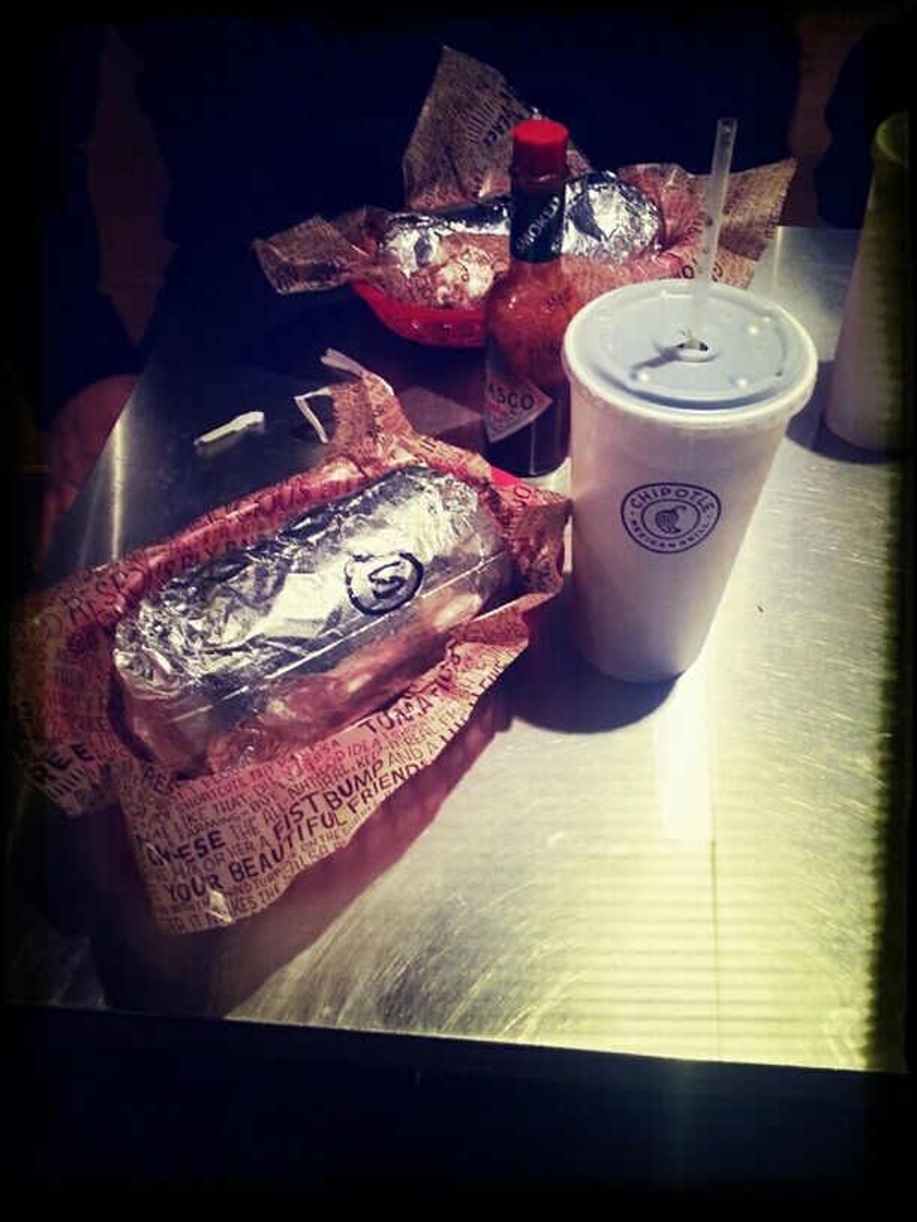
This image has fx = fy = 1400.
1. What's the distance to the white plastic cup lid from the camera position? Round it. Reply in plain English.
The photo places the white plastic cup lid at a depth of 20 inches.
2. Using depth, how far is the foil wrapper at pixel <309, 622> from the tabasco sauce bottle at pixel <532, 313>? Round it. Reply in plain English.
The 3D distance between the foil wrapper at pixel <309, 622> and the tabasco sauce bottle at pixel <532, 313> comes to 7 inches.
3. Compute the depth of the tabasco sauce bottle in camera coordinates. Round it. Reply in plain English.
The tabasco sauce bottle has a depth from the camera of 25 inches.
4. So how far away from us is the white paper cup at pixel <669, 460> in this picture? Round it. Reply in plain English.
The distance from the camera to the white paper cup at pixel <669, 460> is 20 inches.
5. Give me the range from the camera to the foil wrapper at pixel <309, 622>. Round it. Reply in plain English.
The photo places the foil wrapper at pixel <309, 622> at a depth of 22 inches.
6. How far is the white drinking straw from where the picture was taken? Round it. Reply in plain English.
The white drinking straw sits 20 inches from the camera.
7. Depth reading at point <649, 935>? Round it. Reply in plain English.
The camera is separated from point <649, 935> by 21 inches.
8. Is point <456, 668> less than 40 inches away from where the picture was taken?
Yes.
